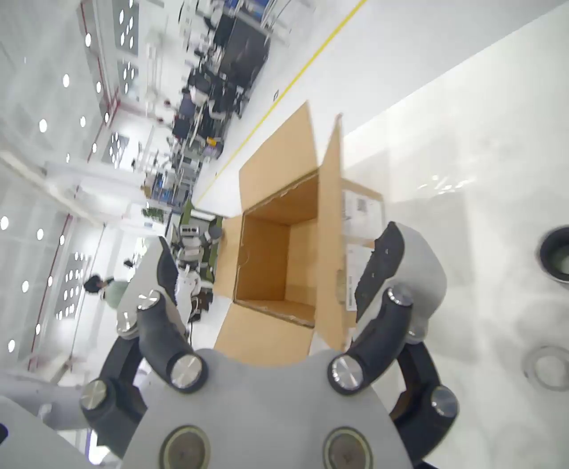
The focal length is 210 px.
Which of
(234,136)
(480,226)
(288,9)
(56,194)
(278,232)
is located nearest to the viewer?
(480,226)

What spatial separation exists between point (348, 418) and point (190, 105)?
5.442 m

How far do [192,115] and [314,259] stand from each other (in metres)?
5.082

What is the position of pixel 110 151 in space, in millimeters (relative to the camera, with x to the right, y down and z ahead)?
(-4900, -2162, 5982)

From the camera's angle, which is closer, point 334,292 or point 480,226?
point 334,292

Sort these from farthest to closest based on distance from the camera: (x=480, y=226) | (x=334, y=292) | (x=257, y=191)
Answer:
(x=257, y=191), (x=480, y=226), (x=334, y=292)

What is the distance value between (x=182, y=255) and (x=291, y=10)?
384.1cm

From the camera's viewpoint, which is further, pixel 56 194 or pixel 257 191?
pixel 56 194

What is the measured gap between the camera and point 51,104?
432.7cm

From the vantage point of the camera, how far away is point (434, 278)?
75 millimetres

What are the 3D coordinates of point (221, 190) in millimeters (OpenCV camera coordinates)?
(-1067, -661, 3988)

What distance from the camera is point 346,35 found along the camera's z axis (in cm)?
164.7

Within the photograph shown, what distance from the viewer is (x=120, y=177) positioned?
5910mm

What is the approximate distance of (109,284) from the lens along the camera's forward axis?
7.368 feet

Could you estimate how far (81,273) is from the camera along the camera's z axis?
544.2cm

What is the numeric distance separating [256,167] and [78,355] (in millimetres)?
7173

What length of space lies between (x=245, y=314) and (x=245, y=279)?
4.63 inches

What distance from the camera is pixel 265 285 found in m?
0.571

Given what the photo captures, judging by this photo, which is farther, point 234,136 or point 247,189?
point 234,136

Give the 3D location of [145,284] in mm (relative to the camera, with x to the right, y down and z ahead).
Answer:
(-55, 25, 86)

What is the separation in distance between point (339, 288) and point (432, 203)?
0.812ft

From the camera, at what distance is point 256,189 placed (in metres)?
0.500

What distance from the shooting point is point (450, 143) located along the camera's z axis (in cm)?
31.5
